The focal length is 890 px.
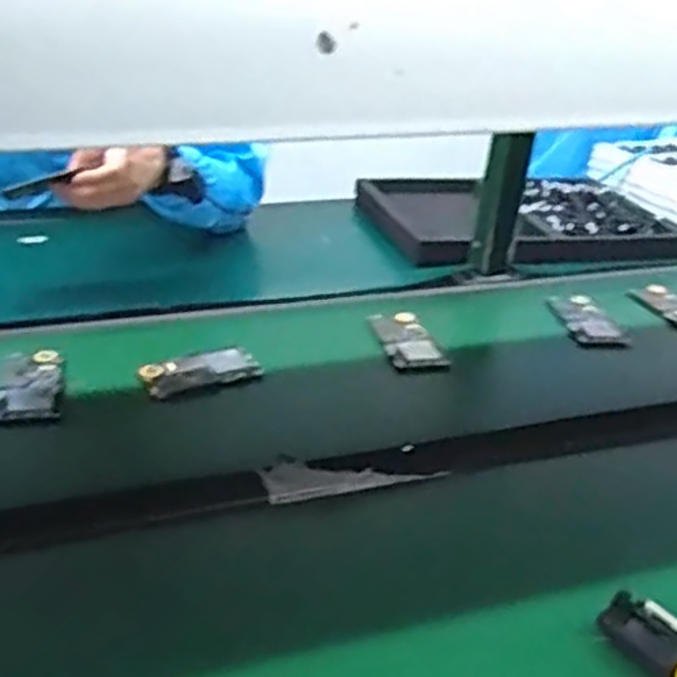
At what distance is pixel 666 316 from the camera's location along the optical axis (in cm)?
116.4

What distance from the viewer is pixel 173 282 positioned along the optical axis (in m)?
1.251

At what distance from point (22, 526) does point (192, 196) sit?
503mm

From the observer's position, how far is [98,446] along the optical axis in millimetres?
870

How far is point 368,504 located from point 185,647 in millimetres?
197

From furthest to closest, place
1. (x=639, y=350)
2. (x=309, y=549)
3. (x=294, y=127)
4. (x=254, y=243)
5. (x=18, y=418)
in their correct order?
(x=254, y=243), (x=639, y=350), (x=18, y=418), (x=309, y=549), (x=294, y=127)

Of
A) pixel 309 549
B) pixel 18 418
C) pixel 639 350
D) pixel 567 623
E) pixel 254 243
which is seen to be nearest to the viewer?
pixel 567 623

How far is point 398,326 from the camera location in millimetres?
1047

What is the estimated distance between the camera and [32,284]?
119.8 centimetres

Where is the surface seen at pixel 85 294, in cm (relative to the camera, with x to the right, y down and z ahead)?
(-35.4, -6.1, 122.3)

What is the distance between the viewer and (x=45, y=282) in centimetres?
120.6

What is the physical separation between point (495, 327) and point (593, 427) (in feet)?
0.911

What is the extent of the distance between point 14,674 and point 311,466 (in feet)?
0.959

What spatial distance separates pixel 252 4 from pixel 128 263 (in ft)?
3.345

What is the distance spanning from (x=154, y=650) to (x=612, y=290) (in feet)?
2.541

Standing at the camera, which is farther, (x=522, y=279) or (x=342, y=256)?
(x=342, y=256)

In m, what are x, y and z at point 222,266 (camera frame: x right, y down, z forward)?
(-0.167, -0.104, 1.272)

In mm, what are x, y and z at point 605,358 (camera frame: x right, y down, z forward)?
(326, 25, 1099)

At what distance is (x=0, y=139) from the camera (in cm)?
25.1

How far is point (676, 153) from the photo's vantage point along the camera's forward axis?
1.608 meters

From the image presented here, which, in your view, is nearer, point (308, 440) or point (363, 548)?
point (363, 548)

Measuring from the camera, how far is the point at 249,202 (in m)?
1.242

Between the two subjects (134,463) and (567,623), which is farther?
(134,463)
